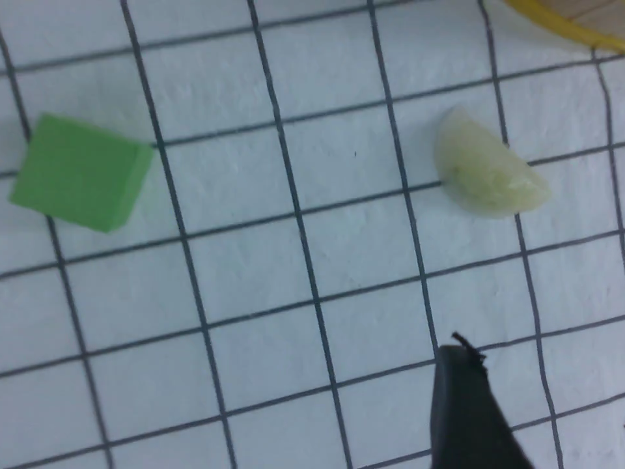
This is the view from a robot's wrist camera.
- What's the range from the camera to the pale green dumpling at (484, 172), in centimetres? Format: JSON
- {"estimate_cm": 26.4}
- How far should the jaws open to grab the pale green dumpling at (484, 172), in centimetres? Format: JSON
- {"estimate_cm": 3.3}
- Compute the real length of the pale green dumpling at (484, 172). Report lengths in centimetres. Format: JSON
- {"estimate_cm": 5.5}
